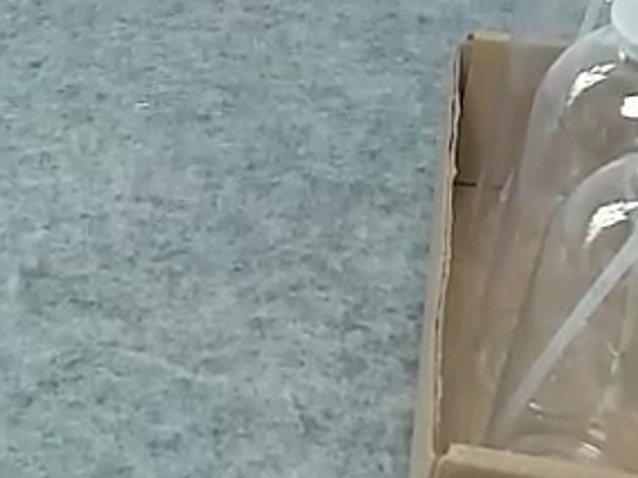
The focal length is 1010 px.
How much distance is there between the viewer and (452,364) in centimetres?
29.8

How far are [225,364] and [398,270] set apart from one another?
0.070 meters

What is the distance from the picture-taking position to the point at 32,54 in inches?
16.69

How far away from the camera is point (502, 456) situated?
202mm

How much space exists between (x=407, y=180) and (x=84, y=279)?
0.123 metres

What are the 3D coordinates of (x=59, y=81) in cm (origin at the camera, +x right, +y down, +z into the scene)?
(-10.4, -6.2, 40.9)

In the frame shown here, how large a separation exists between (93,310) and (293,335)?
0.208 ft

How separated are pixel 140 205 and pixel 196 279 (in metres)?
0.043

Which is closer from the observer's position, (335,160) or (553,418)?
(553,418)

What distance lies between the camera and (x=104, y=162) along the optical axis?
37.1cm

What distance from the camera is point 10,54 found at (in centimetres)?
42.3

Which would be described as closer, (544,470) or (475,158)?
(544,470)

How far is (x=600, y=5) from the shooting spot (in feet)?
0.921

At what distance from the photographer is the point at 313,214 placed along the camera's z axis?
35.3 centimetres

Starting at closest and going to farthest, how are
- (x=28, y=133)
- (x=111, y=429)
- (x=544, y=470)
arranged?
(x=544, y=470) < (x=111, y=429) < (x=28, y=133)

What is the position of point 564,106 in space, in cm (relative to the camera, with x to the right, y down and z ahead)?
(6.0, -3.2, 26.1)

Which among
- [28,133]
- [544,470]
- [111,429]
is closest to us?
[544,470]

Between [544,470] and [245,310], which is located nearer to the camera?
[544,470]

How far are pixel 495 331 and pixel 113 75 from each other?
199 millimetres

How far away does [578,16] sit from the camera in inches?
11.66

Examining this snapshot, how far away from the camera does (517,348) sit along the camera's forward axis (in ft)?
0.862

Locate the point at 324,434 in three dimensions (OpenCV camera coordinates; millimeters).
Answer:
(2, 55, 281)

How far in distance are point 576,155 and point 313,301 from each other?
9.8cm
